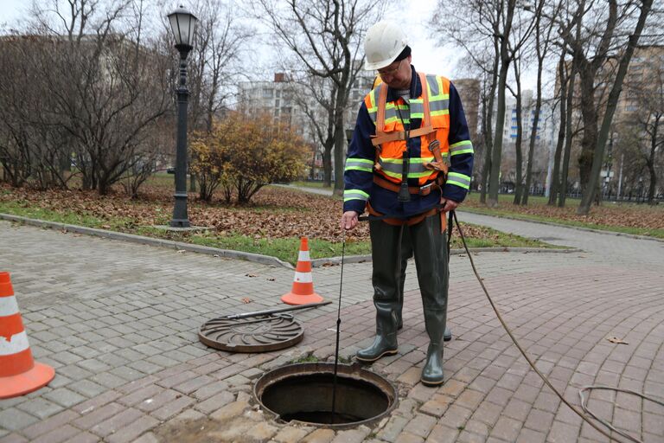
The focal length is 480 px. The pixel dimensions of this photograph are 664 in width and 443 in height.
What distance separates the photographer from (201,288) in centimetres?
552

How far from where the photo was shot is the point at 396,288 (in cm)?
359

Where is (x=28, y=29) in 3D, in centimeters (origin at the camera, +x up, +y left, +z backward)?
(699, 1106, -1742)

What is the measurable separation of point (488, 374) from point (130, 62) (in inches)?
659

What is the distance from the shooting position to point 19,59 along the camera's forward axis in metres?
16.2

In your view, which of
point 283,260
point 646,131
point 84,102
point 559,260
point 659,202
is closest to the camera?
point 283,260

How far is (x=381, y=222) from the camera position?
3408mm

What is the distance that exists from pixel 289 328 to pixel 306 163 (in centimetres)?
1420

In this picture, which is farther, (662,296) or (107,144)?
(107,144)

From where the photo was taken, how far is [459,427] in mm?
2650

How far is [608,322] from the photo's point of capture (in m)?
4.83

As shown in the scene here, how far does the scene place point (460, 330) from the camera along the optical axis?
4375 millimetres

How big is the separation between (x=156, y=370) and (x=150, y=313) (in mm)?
1325

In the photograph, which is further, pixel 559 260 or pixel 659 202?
pixel 659 202

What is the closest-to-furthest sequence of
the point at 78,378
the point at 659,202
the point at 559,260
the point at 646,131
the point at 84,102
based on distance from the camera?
1. the point at 78,378
2. the point at 559,260
3. the point at 84,102
4. the point at 646,131
5. the point at 659,202

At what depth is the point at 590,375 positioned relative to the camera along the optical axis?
3.44m

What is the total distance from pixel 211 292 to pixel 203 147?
11.6 m

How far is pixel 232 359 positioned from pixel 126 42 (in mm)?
17943

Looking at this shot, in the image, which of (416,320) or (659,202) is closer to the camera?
(416,320)

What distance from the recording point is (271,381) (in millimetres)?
3229

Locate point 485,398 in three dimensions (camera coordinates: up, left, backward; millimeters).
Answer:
(-1117, -969, -3016)

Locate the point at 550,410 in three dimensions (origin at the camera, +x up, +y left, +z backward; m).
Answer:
(-1.14, -1.32, -2.89)

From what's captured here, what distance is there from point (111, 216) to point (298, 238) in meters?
4.87
